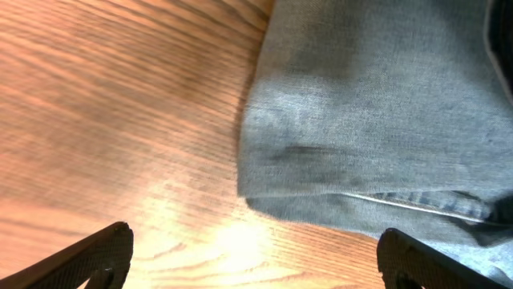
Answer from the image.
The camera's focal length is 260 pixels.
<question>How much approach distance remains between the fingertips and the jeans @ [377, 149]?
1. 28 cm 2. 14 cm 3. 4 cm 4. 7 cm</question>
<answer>4. 7 cm</answer>
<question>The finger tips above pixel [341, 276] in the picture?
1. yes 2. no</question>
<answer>1. yes</answer>
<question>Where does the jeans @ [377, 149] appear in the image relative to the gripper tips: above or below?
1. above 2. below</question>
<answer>1. above</answer>
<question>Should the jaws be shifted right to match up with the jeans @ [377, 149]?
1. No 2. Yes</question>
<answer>2. Yes</answer>
